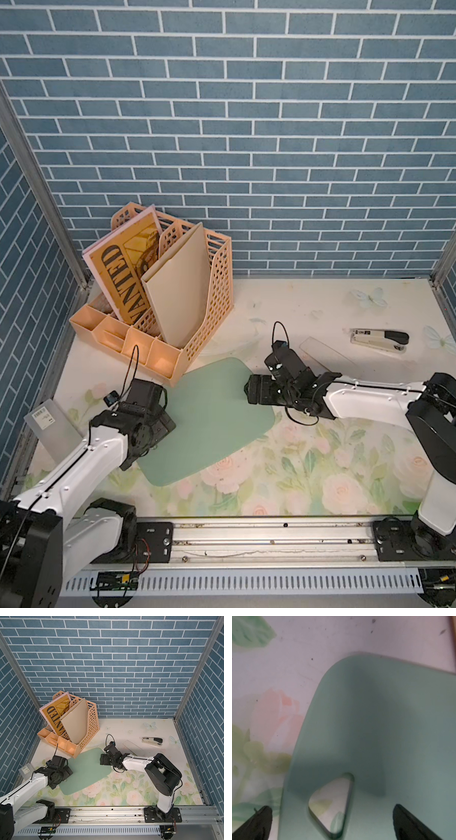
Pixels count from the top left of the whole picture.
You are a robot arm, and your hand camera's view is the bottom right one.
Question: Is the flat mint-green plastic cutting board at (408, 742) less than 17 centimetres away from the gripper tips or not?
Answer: yes

